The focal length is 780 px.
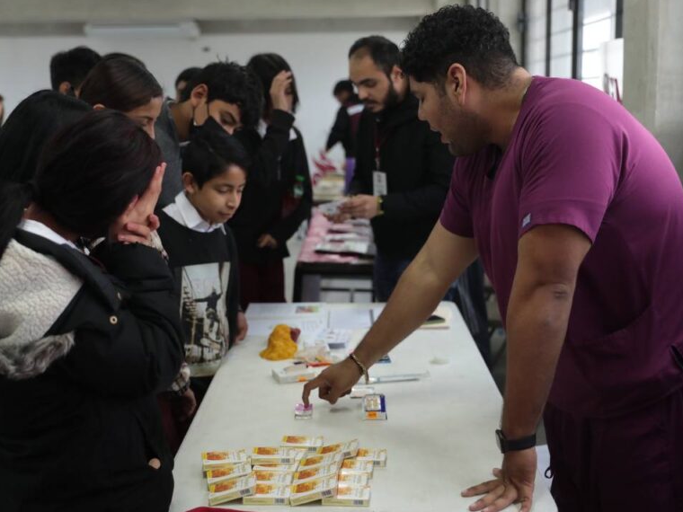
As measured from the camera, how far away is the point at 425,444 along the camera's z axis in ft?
5.07

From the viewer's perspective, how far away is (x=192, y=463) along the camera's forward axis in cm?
148

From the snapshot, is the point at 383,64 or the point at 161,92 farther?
the point at 383,64

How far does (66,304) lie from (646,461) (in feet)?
3.56

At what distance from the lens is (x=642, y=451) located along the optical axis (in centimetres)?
147

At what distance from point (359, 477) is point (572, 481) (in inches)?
21.1

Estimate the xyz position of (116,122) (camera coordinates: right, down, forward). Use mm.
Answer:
(-341, -203, 1193)

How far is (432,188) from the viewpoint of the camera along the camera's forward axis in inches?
111

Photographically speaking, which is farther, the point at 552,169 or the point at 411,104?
the point at 411,104

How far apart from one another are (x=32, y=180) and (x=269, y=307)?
1461mm

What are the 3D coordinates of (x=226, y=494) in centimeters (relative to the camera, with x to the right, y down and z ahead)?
(-19, 40, 133)

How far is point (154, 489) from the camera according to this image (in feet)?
4.12

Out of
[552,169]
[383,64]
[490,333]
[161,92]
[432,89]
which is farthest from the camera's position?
[490,333]

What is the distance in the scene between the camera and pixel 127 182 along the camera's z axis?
1180 mm

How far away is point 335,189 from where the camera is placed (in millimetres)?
7249

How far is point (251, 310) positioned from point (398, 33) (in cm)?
969

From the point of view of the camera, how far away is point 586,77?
378cm

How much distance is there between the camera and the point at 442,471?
4.70 ft

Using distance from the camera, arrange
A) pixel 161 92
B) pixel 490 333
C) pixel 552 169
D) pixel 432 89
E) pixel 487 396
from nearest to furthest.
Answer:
pixel 552 169 < pixel 432 89 < pixel 487 396 < pixel 161 92 < pixel 490 333

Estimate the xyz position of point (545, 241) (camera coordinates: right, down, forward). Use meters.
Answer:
(0.32, -0.02, 1.22)

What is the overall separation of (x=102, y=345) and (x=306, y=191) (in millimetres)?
2315

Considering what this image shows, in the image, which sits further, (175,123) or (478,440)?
(175,123)

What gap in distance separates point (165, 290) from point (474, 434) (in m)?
0.71
